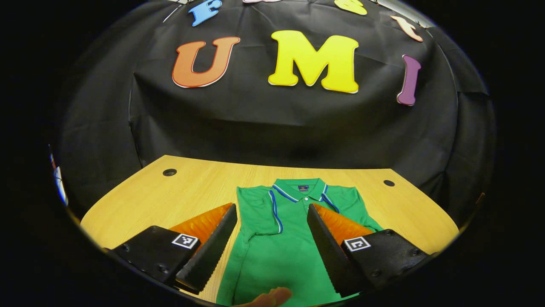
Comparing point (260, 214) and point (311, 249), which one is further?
point (260, 214)

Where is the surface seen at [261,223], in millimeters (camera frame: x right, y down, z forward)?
(-22, 167, 261)

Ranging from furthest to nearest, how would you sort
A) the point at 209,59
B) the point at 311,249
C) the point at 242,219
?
the point at 209,59, the point at 242,219, the point at 311,249

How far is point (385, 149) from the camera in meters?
0.538

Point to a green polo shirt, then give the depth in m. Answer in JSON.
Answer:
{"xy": [276, 256], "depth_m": 0.177}

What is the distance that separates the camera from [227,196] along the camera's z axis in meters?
0.357

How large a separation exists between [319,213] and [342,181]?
0.430 m

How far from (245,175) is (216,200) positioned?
0.577ft

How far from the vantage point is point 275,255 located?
0.584 ft

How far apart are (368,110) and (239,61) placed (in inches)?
23.71

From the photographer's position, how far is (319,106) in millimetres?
488

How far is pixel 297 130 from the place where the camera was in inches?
21.04

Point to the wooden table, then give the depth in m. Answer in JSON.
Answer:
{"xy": [179, 200], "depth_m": 0.301}

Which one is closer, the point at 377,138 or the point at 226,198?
the point at 226,198

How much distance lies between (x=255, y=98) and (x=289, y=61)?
0.223 metres

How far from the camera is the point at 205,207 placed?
0.298 m

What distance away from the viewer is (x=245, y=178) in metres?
0.474

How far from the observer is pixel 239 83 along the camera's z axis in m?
0.453

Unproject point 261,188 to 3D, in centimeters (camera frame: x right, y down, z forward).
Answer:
(-3.3, 11.6, 41.0)
